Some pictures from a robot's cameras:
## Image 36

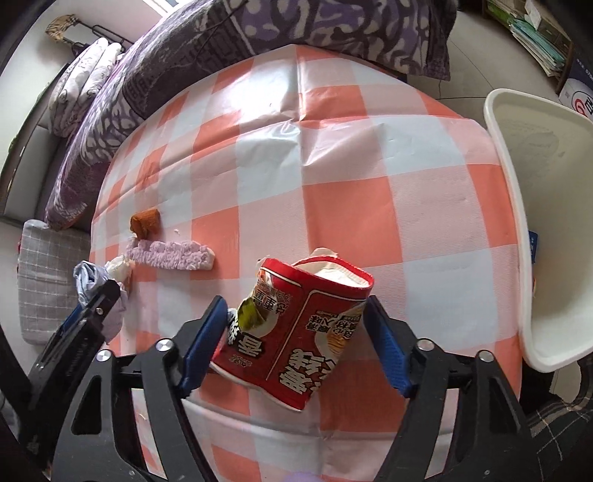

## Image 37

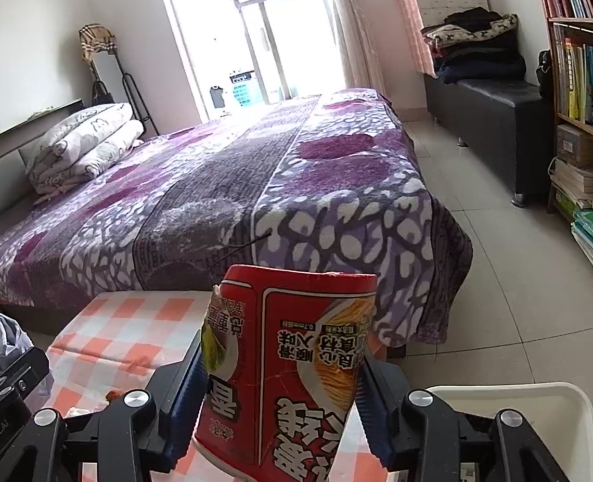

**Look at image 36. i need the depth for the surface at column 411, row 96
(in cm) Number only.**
15.6

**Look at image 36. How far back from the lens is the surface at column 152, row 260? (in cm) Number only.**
19.6

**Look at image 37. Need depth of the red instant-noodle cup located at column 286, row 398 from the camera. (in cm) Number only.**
8.7

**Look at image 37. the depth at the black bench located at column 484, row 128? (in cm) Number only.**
110.4

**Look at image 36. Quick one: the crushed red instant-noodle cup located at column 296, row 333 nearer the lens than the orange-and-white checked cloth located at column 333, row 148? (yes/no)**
yes

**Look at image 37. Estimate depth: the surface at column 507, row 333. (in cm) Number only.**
58.6

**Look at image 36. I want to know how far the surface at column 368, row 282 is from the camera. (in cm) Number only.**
9.7

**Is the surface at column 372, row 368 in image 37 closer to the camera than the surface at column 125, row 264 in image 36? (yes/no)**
yes

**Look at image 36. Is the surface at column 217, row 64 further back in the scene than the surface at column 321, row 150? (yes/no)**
yes

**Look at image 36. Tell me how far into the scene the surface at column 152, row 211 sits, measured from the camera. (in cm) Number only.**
20.8

